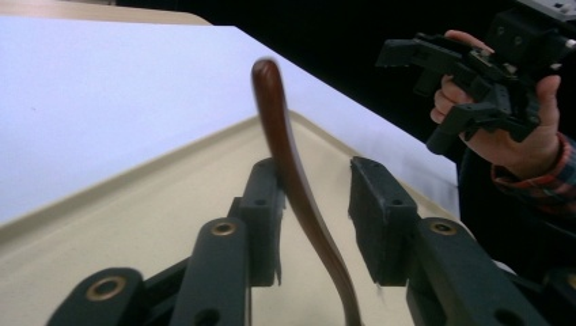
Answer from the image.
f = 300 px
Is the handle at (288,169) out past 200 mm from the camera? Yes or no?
No.
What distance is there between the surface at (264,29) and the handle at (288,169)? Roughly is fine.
Roughly 1267 mm.
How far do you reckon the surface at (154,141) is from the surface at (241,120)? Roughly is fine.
Roughly 89 mm.
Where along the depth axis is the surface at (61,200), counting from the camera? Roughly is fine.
Roughly 154 mm.
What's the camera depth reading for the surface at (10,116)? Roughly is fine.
Roughly 197 mm.
